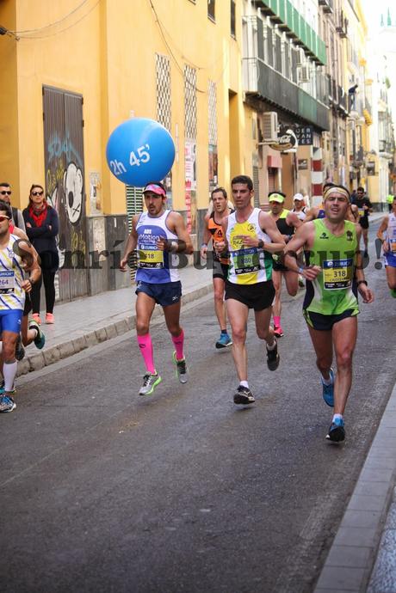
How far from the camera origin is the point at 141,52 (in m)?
22.2

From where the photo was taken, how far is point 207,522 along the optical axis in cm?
562

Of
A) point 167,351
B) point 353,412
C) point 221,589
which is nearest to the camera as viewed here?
point 221,589

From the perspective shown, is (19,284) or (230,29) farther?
(230,29)

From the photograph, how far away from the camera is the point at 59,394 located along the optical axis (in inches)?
391

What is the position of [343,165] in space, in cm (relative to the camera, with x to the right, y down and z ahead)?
(885, -796, 6575)

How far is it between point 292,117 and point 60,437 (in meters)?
36.5

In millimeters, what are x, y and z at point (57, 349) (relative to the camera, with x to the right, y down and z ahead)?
(-1596, 600, 12289)

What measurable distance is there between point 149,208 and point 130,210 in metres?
11.9

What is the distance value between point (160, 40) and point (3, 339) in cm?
1581

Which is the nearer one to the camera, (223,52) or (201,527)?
(201,527)

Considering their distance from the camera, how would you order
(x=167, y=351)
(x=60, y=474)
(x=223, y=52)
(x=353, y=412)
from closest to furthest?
1. (x=60, y=474)
2. (x=353, y=412)
3. (x=167, y=351)
4. (x=223, y=52)

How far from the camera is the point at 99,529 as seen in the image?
18.1 ft

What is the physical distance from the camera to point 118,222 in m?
20.5

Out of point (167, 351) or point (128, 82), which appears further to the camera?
point (128, 82)

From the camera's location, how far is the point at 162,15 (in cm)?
2384

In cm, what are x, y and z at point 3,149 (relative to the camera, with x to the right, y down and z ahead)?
(-280, -212, 1565)

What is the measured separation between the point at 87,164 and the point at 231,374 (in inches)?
361

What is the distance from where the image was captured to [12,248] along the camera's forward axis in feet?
30.5

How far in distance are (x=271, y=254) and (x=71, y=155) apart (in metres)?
9.28

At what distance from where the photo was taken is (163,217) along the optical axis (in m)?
9.78

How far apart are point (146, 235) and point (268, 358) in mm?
1609

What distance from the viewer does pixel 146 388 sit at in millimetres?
9492
